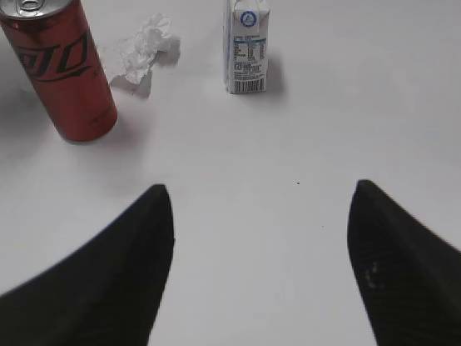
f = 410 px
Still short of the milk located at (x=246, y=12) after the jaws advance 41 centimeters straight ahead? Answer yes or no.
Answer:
no
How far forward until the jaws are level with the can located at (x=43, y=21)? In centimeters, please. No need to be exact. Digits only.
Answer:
18
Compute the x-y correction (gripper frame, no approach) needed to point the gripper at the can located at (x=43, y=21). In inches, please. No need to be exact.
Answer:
6 left and 1 up
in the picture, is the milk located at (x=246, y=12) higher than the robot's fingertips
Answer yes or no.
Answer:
yes
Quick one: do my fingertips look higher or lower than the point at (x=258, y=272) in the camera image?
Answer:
higher
